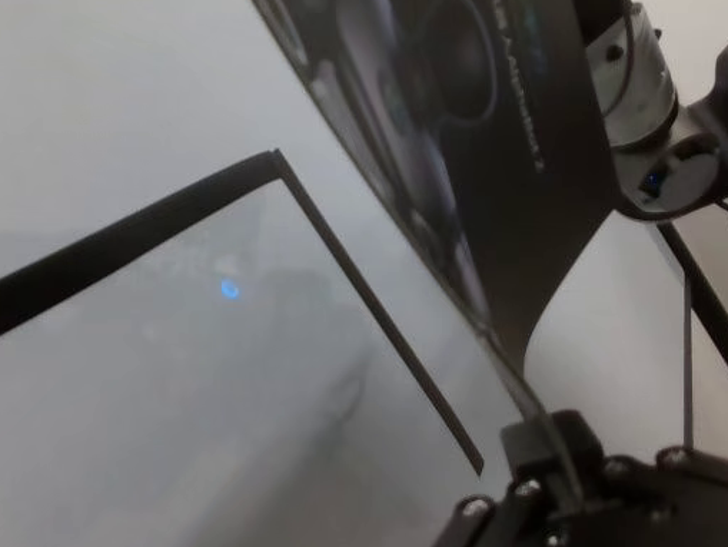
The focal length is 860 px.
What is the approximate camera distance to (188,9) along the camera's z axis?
464 millimetres

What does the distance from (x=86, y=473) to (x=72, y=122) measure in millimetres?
147

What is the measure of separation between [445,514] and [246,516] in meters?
0.15

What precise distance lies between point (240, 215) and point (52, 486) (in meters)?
0.18

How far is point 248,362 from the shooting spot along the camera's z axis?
36.5cm

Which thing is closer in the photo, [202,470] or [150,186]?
[202,470]

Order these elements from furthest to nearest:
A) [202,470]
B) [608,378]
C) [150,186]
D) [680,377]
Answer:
1. [680,377]
2. [608,378]
3. [150,186]
4. [202,470]

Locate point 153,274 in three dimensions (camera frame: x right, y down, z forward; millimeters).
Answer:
(-84, 0, 343)

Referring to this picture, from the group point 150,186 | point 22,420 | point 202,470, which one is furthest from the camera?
point 150,186

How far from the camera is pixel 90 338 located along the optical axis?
0.30 m

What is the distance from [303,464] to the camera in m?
0.36

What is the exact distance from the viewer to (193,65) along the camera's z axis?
0.44 m

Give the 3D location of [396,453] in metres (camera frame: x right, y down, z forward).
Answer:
(0.016, 0.090, 0.428)

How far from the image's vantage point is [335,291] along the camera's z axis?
45.4 cm

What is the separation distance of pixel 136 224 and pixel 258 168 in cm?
11.2

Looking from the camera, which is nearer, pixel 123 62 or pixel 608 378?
pixel 123 62

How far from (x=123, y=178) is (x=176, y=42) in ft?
0.38

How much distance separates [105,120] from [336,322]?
5.98 inches

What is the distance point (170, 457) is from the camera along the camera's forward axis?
305 mm

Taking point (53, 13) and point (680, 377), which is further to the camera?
point (680, 377)

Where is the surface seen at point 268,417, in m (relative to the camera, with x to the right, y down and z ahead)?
(-0.040, 0.060, 0.359)

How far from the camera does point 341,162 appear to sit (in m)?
0.53

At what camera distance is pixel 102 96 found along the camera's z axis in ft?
1.21
